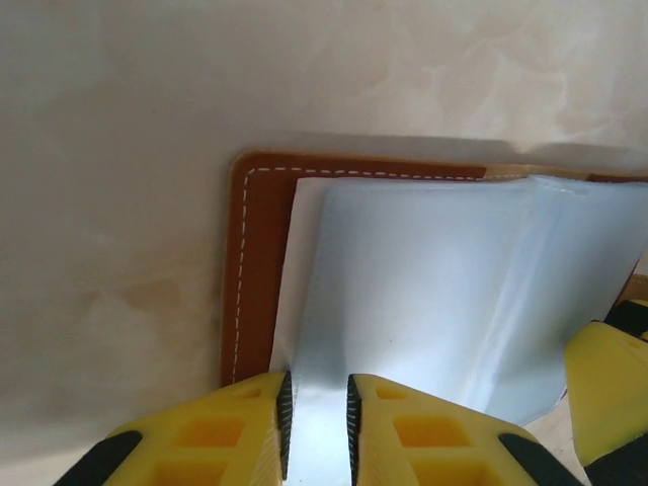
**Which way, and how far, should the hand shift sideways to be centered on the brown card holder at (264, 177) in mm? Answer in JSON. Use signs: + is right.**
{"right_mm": -10}

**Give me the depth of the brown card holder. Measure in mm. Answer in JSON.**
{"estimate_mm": 72}

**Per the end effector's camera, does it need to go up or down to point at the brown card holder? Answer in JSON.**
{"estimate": "up"}

